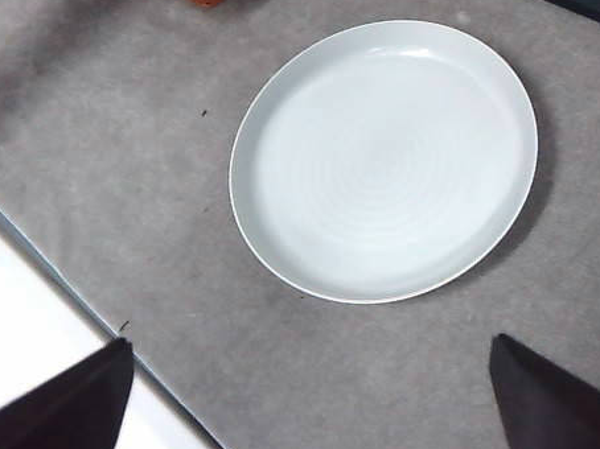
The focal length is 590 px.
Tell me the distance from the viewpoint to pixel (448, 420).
From where the picture was taken, pixel (448, 420) is about 30.4 cm away.
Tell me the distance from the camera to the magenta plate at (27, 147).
This photo doesn't show any magenta plate.
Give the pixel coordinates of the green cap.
I'd need a view that shows the green cap, and this one doesn't.
